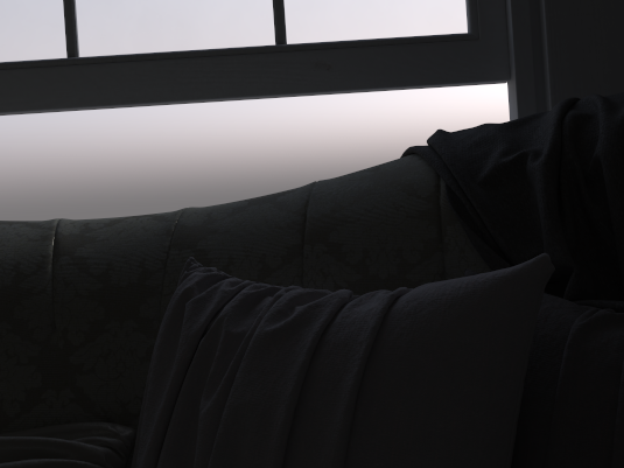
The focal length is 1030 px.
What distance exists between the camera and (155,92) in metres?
2.12

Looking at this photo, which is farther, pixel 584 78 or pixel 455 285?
pixel 584 78

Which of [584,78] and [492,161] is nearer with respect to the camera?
[492,161]

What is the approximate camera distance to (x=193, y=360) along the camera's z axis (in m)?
1.28

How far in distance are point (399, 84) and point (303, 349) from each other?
3.41 ft

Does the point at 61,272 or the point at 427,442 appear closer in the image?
the point at 427,442

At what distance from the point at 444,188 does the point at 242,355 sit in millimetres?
457

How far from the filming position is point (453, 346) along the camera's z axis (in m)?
1.13

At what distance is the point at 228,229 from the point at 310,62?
2.09ft

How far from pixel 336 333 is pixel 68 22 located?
1.22 m

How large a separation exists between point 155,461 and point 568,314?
53 centimetres

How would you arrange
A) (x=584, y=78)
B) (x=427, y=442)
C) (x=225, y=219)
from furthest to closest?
(x=584, y=78)
(x=225, y=219)
(x=427, y=442)

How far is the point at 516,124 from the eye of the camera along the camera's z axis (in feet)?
5.20

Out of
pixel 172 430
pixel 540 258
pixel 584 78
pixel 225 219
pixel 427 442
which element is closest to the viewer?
pixel 427 442

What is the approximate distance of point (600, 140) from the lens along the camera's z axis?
1420mm

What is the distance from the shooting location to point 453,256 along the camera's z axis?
146 centimetres

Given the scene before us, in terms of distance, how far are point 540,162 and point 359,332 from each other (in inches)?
16.7

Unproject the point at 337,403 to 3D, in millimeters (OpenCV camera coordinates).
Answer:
(28, 183, 1128)

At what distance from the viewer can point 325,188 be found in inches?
63.9

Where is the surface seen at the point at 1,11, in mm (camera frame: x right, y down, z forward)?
(-636, -458, 2151)

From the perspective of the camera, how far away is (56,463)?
135 cm

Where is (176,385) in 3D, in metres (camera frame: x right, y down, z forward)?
(-0.16, 0.18, 1.28)

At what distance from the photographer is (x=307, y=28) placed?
2134mm
